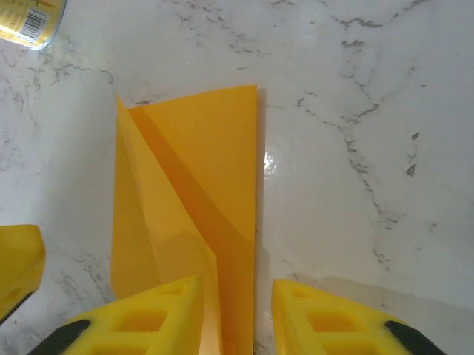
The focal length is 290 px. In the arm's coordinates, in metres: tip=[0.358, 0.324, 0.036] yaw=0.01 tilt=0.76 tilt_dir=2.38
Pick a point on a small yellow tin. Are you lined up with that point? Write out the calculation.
Small yellow tin: at (30, 22)
Where the gripper would land if lowered vertically: (269, 278)
Error right in the image ≈ -0.171 m
Error up in the image ≈ 0.152 m
Image right, in the arm's axes = (cos(yaw), sin(yaw)) = (cos(0.01), sin(0.01)) = (1.000, 0.010)
Image up, in the arm's axes = (-sin(yaw), cos(yaw)) = (-0.010, 1.000)
Move = error right × image right + error up × image up = -0.171 × (1.000, 0.010) + 0.152 × (-0.010, 1.000) = (-0.173, 0.150) m
New position = tip + move = (0.358, 0.324) + (-0.173, 0.150) = (0.185, 0.474) m
Distance to move = √((-0.173)² + 0.150²) = 0.229 m
Lined up (within 0.02 m)? 0.229 ≥ 0.02, so no
